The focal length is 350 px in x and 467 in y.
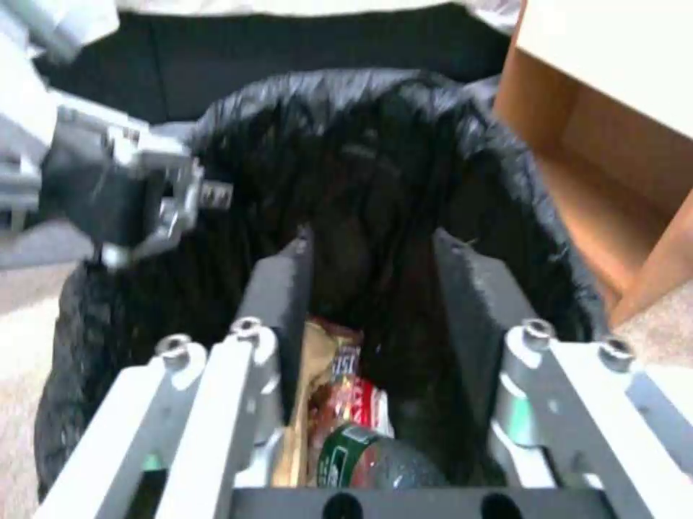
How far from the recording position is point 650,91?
1.787ft

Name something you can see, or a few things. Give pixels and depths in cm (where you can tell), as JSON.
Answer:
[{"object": "bin", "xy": [375, 144], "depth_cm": 24.0}, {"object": "red-and-white wrapper", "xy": [354, 392]}, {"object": "small green-labelled bottle", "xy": [360, 458]}, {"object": "tan wrapper", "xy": [312, 367]}]

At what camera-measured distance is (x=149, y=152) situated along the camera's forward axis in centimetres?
14.8

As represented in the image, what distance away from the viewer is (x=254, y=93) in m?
0.220

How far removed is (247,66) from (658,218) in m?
0.882

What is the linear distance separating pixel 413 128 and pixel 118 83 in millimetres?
479

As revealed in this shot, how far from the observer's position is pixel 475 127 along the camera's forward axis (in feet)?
0.709

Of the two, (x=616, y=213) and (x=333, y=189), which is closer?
(x=333, y=189)

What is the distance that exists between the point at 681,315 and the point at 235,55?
0.936 metres

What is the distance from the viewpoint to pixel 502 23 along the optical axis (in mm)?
760

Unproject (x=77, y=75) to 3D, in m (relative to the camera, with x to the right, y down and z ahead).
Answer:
(-0.369, -0.190, 0.476)

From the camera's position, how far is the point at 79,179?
139 millimetres

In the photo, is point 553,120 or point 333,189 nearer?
point 333,189

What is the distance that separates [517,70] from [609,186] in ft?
1.061

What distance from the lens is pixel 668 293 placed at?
2.466 ft

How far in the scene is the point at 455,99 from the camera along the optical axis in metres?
0.218

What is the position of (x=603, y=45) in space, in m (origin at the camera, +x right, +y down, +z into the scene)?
(0.432, -0.273, 0.588)

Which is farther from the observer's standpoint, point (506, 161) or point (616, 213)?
point (616, 213)
